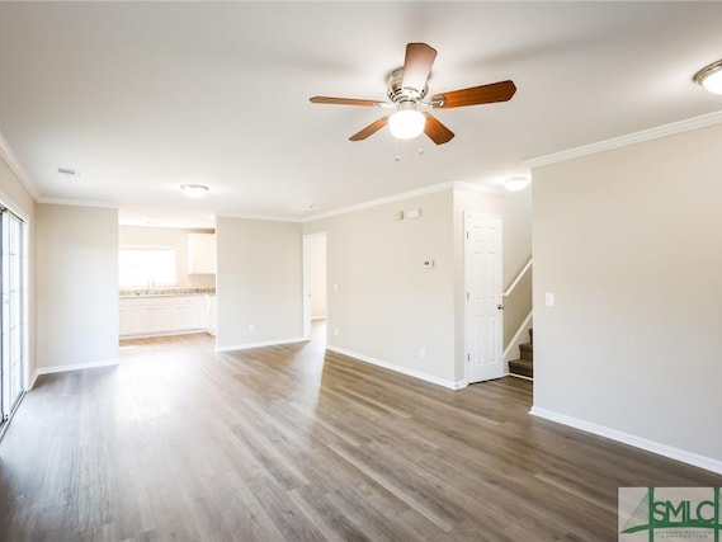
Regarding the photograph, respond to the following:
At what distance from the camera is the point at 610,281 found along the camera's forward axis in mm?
3244

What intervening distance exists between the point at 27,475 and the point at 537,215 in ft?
15.4

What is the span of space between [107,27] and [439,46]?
1.49 m

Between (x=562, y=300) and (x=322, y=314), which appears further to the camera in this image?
(x=322, y=314)

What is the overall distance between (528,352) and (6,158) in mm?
6168

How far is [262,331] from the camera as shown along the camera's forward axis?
692 cm

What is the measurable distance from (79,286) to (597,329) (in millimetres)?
6420

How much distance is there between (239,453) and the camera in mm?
2858

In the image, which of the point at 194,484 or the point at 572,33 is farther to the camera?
the point at 194,484

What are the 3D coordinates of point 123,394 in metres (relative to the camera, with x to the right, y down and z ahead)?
(-2.78, 1.44, 4.21)

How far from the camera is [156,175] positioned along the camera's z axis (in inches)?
155

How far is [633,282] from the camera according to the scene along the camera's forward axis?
3.12m

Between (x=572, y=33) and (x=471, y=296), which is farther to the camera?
(x=471, y=296)

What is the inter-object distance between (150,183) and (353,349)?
379 centimetres

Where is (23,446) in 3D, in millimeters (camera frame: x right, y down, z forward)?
(-2769, 1436, 2905)

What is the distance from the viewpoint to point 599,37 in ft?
5.77

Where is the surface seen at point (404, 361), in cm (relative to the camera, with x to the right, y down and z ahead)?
(58, 124, 516)

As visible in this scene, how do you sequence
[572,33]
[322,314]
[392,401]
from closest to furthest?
[572,33] → [392,401] → [322,314]

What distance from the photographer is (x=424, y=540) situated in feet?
6.47

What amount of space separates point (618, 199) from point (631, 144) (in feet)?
1.45

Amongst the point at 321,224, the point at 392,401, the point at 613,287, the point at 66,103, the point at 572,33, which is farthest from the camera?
the point at 321,224

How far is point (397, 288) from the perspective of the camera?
5.26 meters

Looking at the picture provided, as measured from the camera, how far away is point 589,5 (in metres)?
1.55
